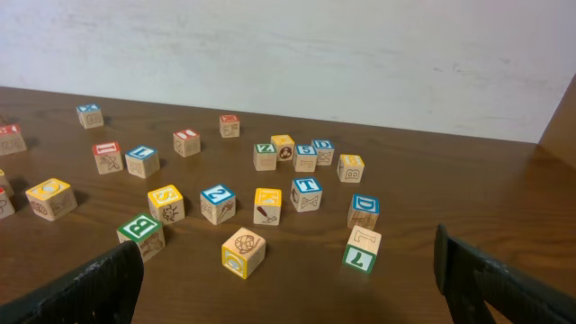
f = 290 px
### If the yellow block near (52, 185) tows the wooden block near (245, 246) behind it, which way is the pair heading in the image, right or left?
Left.

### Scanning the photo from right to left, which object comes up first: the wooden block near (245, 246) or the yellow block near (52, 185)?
The wooden block.

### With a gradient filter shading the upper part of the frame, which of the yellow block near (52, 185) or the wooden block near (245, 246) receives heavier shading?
The yellow block.

